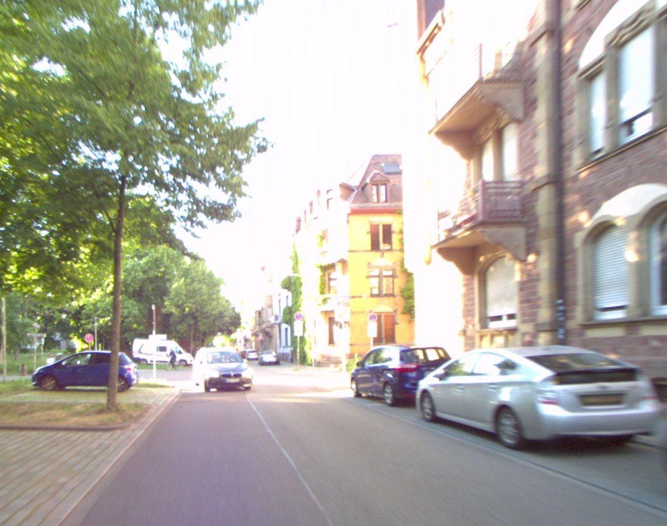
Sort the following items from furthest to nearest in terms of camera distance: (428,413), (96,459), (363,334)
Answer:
(363,334) > (428,413) > (96,459)

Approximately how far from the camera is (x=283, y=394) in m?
17.0

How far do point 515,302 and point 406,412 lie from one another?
4.29 m

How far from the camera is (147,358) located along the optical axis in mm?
39624

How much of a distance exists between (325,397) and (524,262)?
23.2 ft

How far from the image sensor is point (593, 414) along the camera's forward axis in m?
7.03

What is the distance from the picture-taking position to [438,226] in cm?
1619

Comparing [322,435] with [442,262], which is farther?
[442,262]

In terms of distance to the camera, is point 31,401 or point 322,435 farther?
point 31,401

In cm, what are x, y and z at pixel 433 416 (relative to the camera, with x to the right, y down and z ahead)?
(187, 304, 978)

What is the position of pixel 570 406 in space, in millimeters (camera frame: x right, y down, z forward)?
(3004, 1951, 7045)

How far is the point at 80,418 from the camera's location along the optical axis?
31.0ft

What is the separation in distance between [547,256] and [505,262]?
205 centimetres

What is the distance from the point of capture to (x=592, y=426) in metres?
7.00

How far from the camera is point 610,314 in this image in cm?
1198

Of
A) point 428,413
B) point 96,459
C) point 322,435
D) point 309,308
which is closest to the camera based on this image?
point 96,459

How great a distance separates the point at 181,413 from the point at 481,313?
930 cm

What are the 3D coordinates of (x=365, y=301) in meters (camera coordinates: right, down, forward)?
(1.95, 2.96, 36.95)

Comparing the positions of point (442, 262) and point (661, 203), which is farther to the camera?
point (442, 262)

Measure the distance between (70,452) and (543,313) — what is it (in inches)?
434

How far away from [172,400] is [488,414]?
10351 mm

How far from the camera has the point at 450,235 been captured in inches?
619

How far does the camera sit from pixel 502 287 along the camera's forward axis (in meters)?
15.1
